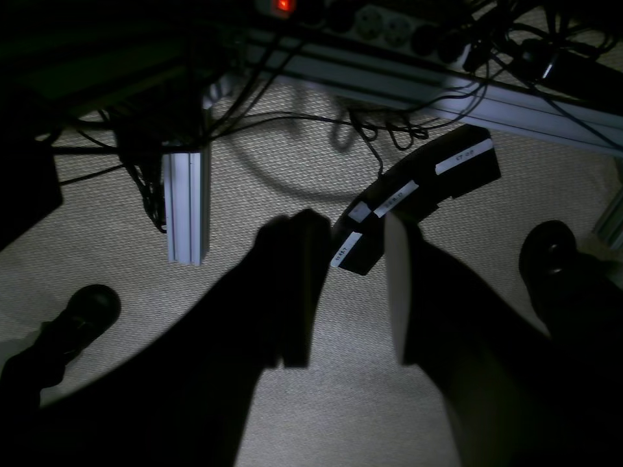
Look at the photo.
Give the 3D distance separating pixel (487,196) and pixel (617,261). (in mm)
roughly 388 mm

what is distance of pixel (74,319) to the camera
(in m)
roughly 0.797 m

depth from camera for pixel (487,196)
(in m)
roughly 0.691 m

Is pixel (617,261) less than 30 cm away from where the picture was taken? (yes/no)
no

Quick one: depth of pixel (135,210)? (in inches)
roughly 28.9 in

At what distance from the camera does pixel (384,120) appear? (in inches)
roughly 24.6 in

